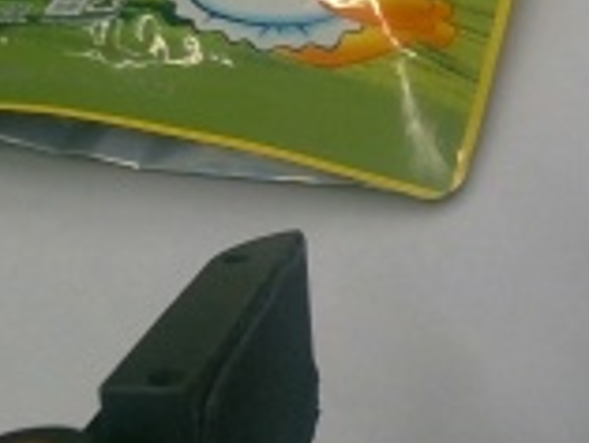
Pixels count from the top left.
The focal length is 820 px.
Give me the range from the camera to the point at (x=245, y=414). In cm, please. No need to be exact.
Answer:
Around 8 cm
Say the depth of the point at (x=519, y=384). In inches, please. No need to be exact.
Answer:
Around 5 in
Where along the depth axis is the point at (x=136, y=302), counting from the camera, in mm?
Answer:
Around 168 mm
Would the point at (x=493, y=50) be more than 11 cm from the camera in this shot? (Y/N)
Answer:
Y
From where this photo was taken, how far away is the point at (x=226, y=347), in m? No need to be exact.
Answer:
Around 0.08 m
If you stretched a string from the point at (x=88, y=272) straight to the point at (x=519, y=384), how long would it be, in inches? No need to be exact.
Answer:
Around 4 in
